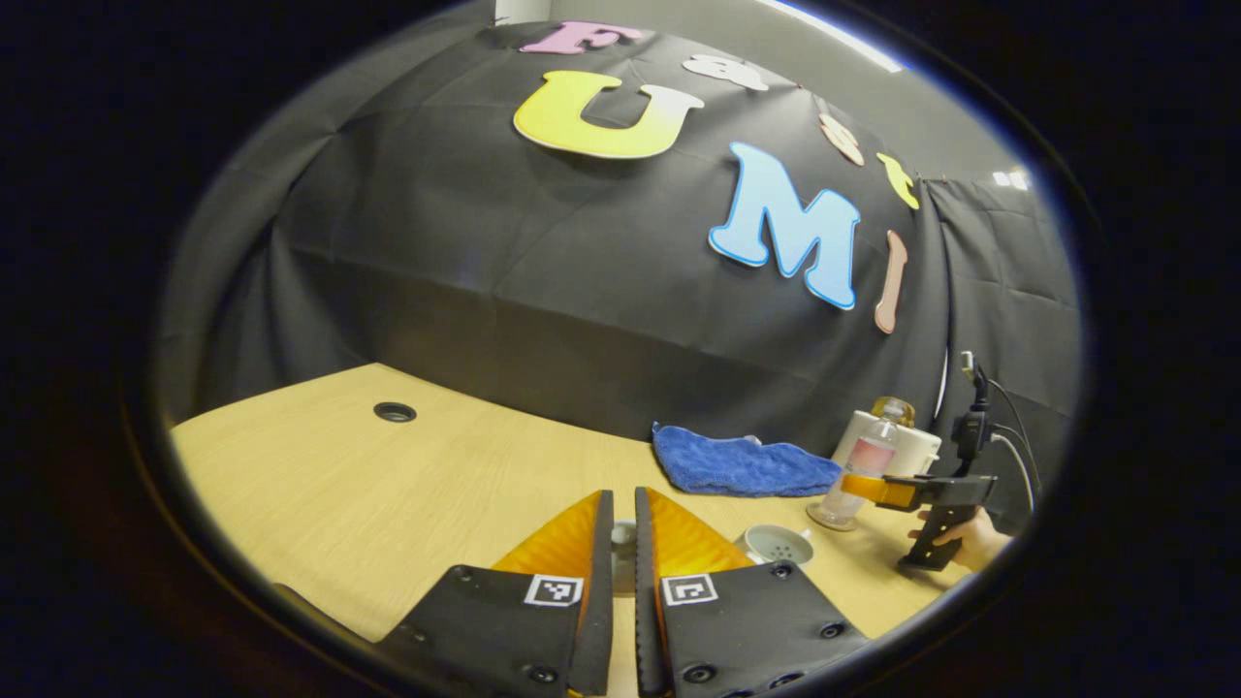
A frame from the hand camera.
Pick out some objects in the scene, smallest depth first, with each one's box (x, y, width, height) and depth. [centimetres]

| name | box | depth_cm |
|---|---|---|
| blue towel | [652, 422, 190, 75] | 39.5 |
| blue letter M | [709, 143, 151, 167] | 49.1 |

